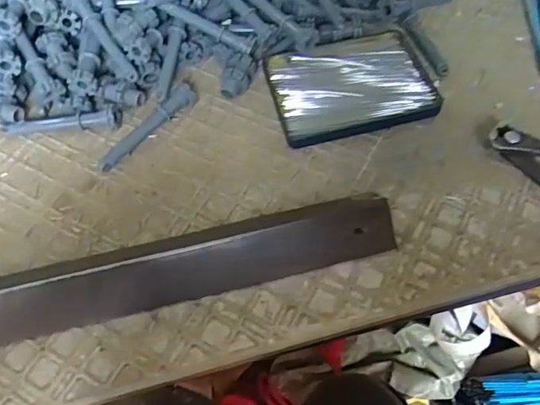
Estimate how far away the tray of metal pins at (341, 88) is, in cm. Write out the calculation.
Opposite edges: (275, 108), (428, 73)
Actual span ≈ 13.1 cm
Apparent span = √((428 - 275)² + (108 - 73)²) = 157 px
Focal length ≈ 480 px
Depth = focal length · actual span / apparent span = 480 · 13.1 / 157 = 40.1 cm
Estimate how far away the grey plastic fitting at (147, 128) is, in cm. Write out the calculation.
Opposite edges: (100, 162), (193, 89)
Actual span ≈ 9.6 cm
Apparent span = √((193 - 100)² + (162 - 89)²) = 118 px
Depth = focal length · actual span / apparent span = 480 · 9.6 / 118 = 39.1 cm
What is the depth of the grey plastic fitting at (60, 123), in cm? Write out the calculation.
Opposite edges: (0, 126), (121, 117)
Actual span ≈ 9.7 cm
Apparent span = √((121 - 0)² + (126 - 117)²) = 121 px
Depth = focal length · actual span / apparent span = 480 · 9.7 / 121 = 38.5 cm
